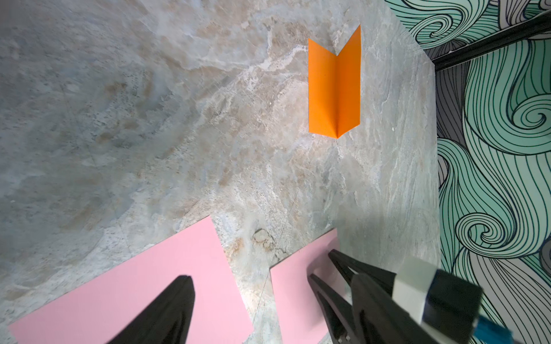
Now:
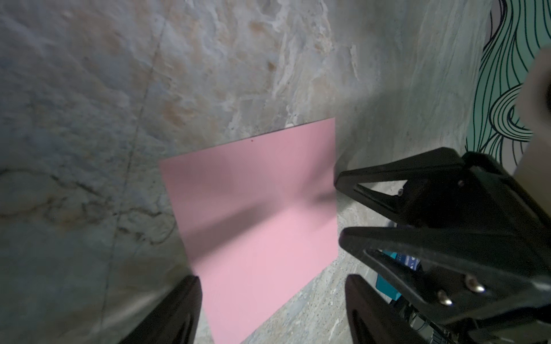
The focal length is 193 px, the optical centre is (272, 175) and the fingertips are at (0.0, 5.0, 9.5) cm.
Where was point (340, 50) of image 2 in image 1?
[350, 193]
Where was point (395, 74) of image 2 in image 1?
[377, 203]
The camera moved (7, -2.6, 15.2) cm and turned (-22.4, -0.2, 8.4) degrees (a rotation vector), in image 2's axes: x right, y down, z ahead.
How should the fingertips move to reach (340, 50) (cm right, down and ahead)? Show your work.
Match in image 1: (350, 193)
Lens distortion: small, but non-square pixels can throw off triangulation
Estimated depth: about 13.5 cm
Right of the camera: about 4.8 cm
Down from the camera: about -8.2 cm
Offset = (right, down, depth) - fingertips = (4.8, -8.2, 13.5) - (0.0, 5.0, 9.5) = (4.8, -13.2, 4.0) cm
Between the fingers? no
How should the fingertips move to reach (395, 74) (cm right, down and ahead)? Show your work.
Match in image 1: (377, 203)
Lens distortion: small, but non-square pixels can throw off triangulation
Estimated depth: about 18.8 cm
Right of the camera: about 12.0 cm
Down from the camera: about -9.2 cm
Offset = (right, down, depth) - fingertips = (12.0, -9.2, 18.8) - (0.0, 5.0, 9.5) = (12.0, -14.2, 9.3) cm
Between the fingers? no
